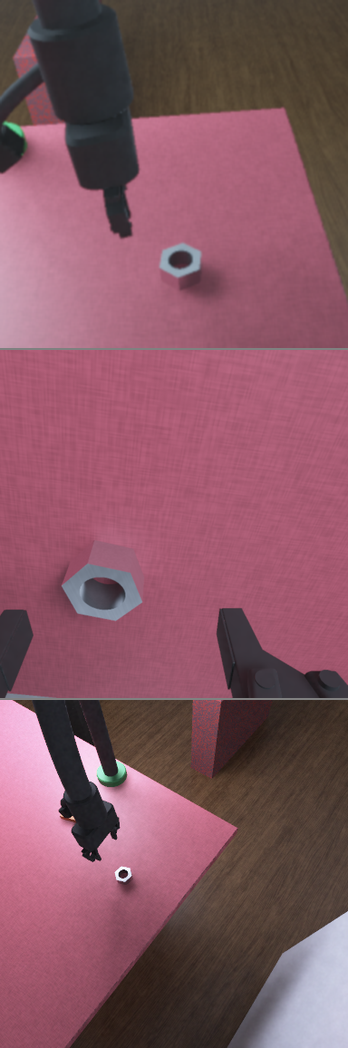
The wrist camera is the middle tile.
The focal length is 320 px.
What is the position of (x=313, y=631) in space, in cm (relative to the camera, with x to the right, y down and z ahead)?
(9.5, 7.3, 22.5)

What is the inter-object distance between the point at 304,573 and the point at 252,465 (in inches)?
3.16

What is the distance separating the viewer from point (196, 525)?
0.174 metres

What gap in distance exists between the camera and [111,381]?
0.437 ft

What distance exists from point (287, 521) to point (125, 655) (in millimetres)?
151

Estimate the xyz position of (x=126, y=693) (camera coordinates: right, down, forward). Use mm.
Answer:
(-39, 140, 264)

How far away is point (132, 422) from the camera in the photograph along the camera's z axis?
143mm

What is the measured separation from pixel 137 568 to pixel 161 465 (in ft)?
0.201

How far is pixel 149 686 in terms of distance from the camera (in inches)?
10.19

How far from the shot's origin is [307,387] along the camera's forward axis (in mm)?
138

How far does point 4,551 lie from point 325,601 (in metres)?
0.198

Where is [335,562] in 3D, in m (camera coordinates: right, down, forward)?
(0.093, 0.022, 0.191)

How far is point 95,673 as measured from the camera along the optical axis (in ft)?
0.815

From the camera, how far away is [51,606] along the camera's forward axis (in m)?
0.206

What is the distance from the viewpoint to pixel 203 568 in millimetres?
191

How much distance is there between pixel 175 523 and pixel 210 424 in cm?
5.5

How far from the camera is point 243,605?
0.687 ft
